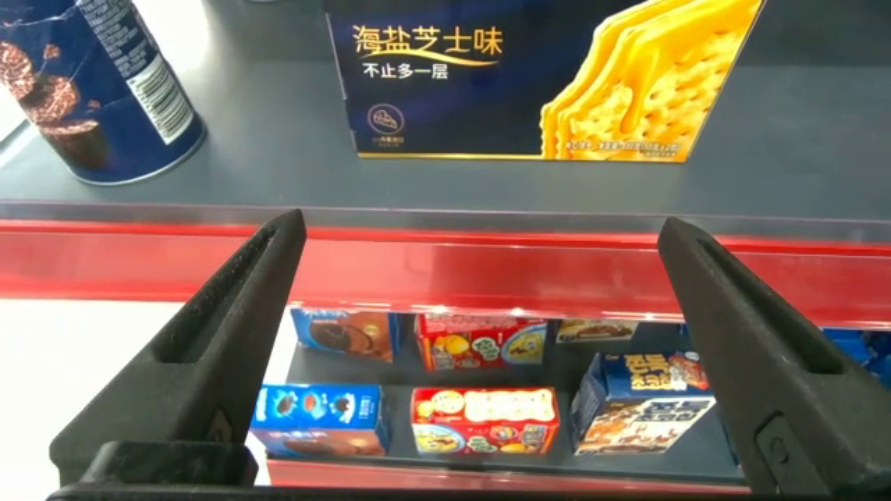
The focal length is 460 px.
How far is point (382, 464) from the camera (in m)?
0.478
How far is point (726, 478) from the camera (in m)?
0.470
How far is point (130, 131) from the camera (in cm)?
19.0
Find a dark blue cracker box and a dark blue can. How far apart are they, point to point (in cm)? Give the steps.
Dark blue cracker box: at (543, 75), depth ≈ 17.6 cm
Dark blue can: at (119, 85), depth ≈ 17.8 cm
Offset in the image plane ≈ 16.7 cm
Depth offset = 17.8 − 17.6 = 0.2 cm
Straight-line distance = √(offset in the image plane² + depth offset²) = √(16.7² + 0.2²) = 16.7 cm
